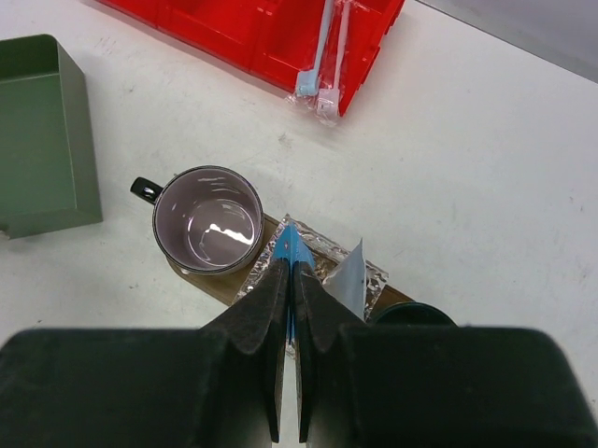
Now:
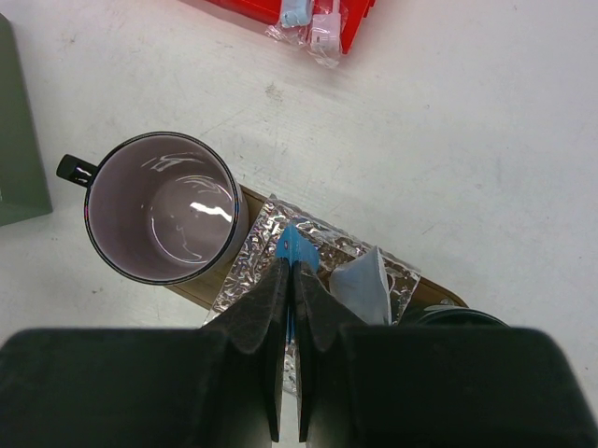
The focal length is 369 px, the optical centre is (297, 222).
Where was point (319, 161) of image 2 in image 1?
[317, 195]
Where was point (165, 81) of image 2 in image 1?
[201, 126]
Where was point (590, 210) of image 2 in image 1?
[522, 245]
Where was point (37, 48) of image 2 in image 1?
[103, 94]
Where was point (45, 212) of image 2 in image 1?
[97, 221]
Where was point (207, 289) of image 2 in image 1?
[228, 290]
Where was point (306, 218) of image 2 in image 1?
[310, 232]
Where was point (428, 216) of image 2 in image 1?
[399, 242]
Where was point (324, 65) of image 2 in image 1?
[325, 125]
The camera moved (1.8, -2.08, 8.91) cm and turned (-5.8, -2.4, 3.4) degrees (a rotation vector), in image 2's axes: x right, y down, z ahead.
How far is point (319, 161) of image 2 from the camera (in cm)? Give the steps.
Same point in image 1: (317, 195)
Lens distortion: small
Without the rotation = (317, 195) rotated by (5.8, 2.4, -3.4) degrees = (330, 155)
Parallax in x = 330 − 319 = 11 px
Pixels from centre = 330 − 297 = 33 px
Depth = (focal length × move right − pixels from centre × move ahead) / parallax = (369 × 1.8 − 33 × 8.91) / 11 = (664.2 − 294.03) / 11 = 370.17 / 11 = 33.7 cm
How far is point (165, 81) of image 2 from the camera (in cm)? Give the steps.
Same point in image 1: (201, 126)
Lens distortion: small
Without the rotation = (201, 126) rotated by (5.8, 2.4, -3.4) degrees = (208, 92)
Parallax in x = 208 − 165 = 43 px
Pixels from centre = 208 − 297 = -89 px
Depth = (focal length × move right − pixels from centre × move ahead) / parallax = (369 × 1.8 − (-89) × 8.91) / 43 = (664.2 − (-792.99)) / 43 = 1457.19 / 43 = 33.9 cm
